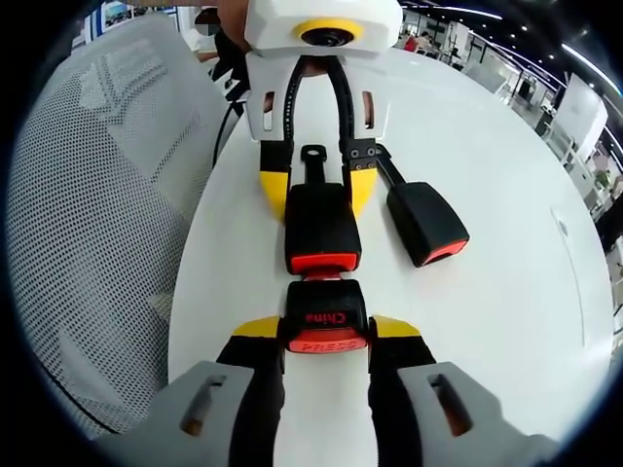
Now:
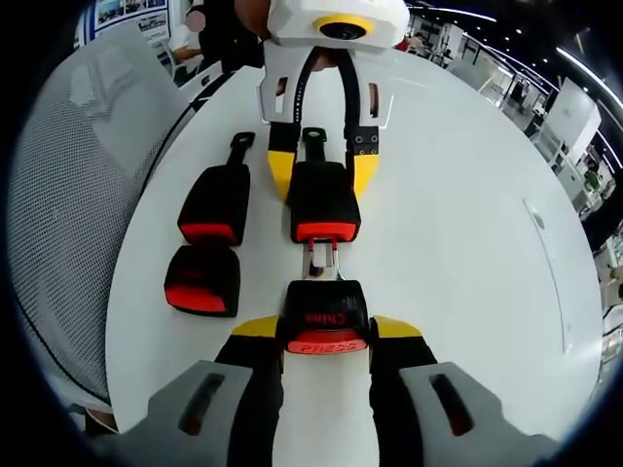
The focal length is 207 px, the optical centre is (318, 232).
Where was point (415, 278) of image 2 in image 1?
[491, 290]
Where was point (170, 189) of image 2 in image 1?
[238, 204]
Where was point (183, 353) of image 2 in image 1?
[298, 396]
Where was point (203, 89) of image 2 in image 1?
[227, 93]
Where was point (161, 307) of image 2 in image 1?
hidden
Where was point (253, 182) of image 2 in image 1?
hidden
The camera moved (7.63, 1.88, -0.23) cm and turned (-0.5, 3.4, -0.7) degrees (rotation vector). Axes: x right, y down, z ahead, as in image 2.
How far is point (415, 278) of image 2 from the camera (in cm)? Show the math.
Match in image 1: (491, 290)
Lens distortion: too large to triangulate
Depth ≈ 15.0 cm
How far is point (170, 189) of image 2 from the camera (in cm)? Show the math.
Match in image 1: (238, 204)
Lens distortion: too large to triangulate
Depth ≈ 18.0 cm
